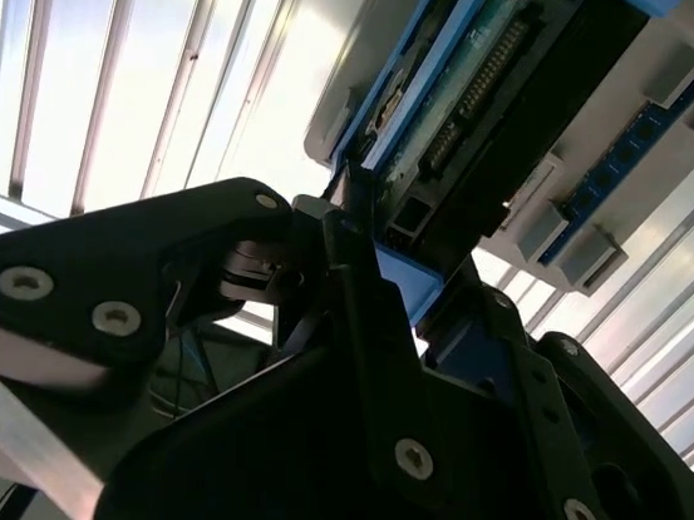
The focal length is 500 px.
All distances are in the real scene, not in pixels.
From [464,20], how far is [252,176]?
202mm

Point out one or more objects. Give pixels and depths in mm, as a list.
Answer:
- disk (492, 85): 115 mm

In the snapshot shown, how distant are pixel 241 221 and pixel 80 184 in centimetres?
27.2

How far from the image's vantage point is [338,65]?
10.81 inches

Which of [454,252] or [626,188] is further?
[626,188]

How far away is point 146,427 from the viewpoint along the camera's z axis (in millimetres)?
71

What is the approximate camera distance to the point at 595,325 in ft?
1.17

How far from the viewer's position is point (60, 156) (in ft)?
1.03

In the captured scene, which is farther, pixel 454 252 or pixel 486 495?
pixel 454 252

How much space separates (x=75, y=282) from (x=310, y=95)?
23.2 cm

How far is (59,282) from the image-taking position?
7.3 cm

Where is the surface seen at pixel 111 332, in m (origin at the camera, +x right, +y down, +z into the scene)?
(-0.032, 0.010, 0.069)

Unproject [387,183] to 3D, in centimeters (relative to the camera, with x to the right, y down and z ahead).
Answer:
(1.2, -2.3, 14.6)

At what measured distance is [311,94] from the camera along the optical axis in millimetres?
284

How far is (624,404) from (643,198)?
23.3cm

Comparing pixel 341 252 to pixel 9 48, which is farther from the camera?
pixel 9 48

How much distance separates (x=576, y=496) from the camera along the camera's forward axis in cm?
7.4

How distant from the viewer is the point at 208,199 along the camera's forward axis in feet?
0.34
